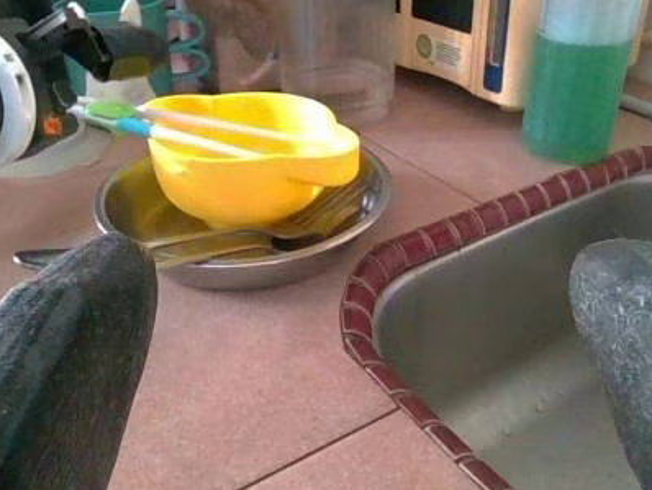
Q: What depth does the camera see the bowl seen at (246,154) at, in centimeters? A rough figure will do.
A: 34
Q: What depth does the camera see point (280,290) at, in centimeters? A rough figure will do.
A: 33
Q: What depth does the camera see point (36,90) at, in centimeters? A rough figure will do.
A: 28
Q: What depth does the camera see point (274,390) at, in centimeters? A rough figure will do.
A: 27
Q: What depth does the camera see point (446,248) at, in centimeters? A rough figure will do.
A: 37
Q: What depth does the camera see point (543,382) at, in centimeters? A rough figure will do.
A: 47
